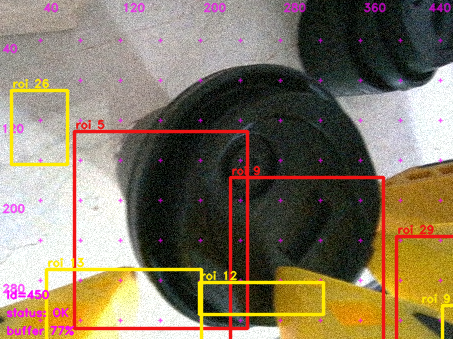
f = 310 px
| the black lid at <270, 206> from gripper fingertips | 3 cm |
